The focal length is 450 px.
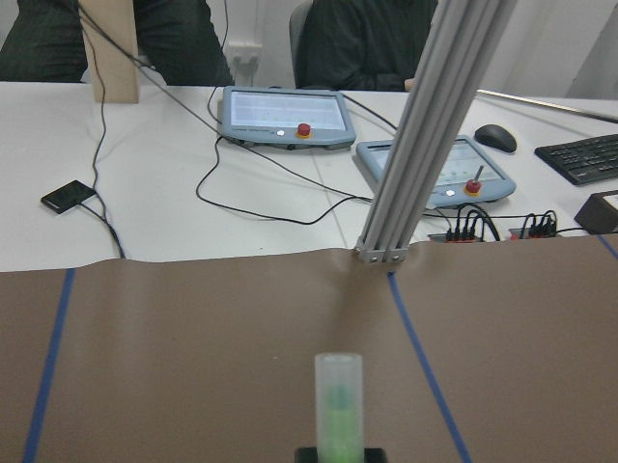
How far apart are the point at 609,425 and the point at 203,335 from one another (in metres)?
0.462

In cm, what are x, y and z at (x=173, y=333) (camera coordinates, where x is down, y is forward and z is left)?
(11.1, 49.7, 15.0)

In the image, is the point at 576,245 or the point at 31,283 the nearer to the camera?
the point at 31,283

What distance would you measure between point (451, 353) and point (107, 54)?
89.6cm

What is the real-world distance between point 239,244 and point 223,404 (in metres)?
0.349

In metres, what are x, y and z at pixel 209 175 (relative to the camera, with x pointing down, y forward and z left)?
(-0.115, 0.884, 0.197)

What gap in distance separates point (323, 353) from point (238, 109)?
68.9cm

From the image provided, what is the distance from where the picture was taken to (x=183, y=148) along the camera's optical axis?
938 millimetres

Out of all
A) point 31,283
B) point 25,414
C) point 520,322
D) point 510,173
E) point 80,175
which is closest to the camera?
point 25,414

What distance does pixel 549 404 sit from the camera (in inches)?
19.73

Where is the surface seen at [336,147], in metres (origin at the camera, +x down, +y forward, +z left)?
(-0.193, 1.002, -0.061)

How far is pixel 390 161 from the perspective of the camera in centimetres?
52.0

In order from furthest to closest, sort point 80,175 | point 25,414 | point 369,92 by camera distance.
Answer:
point 369,92, point 80,175, point 25,414

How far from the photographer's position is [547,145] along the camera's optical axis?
1173mm

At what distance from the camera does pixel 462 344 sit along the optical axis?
1.784ft

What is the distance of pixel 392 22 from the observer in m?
1.324

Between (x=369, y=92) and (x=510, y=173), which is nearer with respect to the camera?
(x=510, y=173)

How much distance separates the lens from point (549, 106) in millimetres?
1333

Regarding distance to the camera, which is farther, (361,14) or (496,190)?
(361,14)

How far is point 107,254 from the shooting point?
0.701 metres

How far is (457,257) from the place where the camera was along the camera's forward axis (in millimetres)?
655

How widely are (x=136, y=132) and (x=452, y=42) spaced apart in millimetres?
733

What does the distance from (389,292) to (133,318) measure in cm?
31.4
